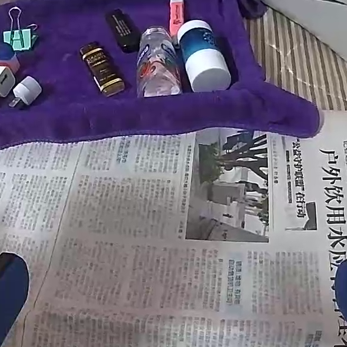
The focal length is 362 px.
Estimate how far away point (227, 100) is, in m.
0.284
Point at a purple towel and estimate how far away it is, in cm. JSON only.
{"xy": [69, 112], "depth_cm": 28.9}
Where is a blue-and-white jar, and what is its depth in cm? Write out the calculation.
Location: (203, 55)
Opposite edges: (184, 62), (220, 51)
Span in the image = √((220 − 184)² + (62 − 51)²) = 38 px
True span ≈ 3.3 cm
Distance from the camera = focal length × true span / span in the image = 362 × 3.3 / 38 = 31.4 cm
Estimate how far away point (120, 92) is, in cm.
33.9
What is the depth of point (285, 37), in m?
0.379
